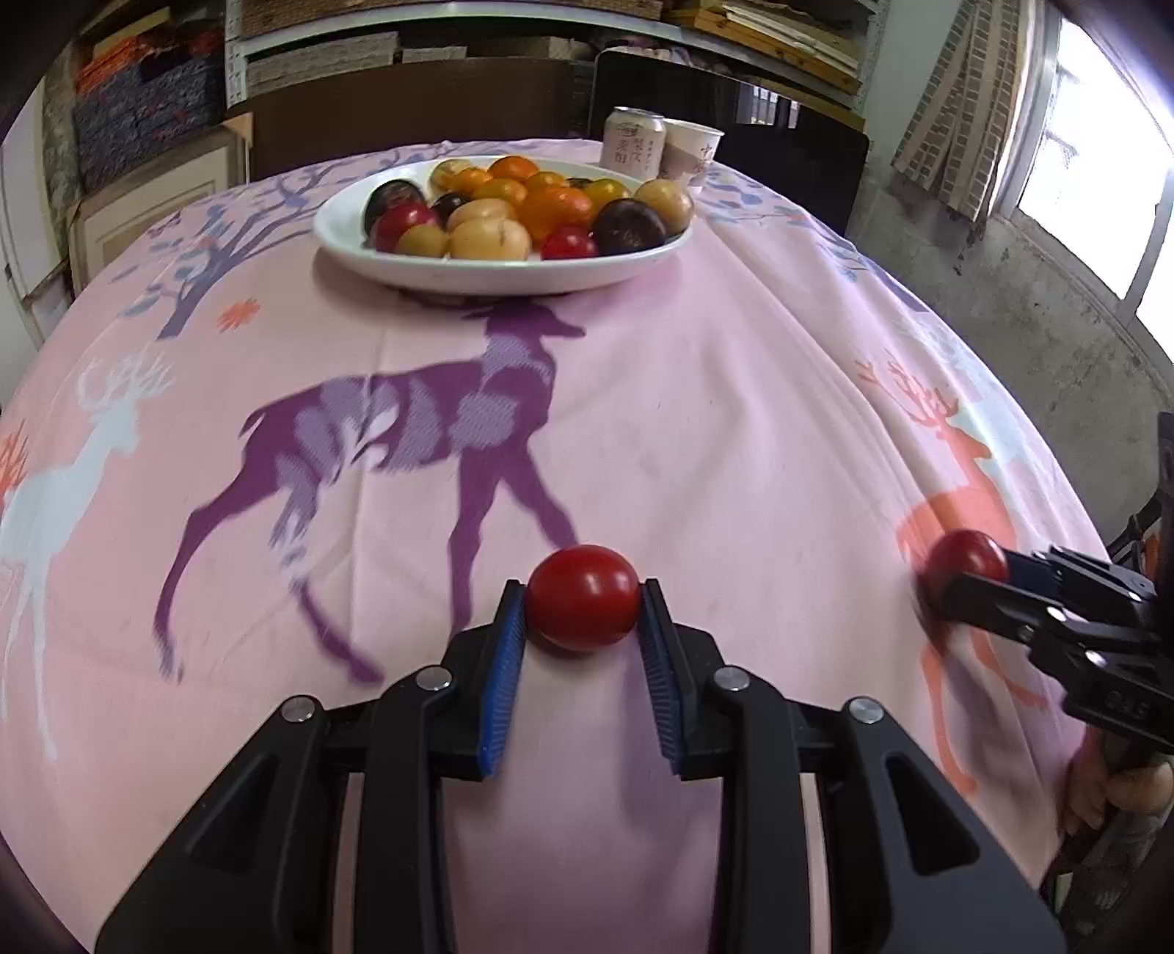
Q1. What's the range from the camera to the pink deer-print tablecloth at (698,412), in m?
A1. about 0.192 m

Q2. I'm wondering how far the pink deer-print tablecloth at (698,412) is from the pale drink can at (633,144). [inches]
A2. about 14.1 in

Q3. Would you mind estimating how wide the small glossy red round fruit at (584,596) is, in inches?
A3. about 1.1 in

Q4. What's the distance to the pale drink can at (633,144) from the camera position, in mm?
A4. about 364 mm

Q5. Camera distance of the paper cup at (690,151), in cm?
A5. about 38.3 cm

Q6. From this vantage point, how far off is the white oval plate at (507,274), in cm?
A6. about 18.6 cm

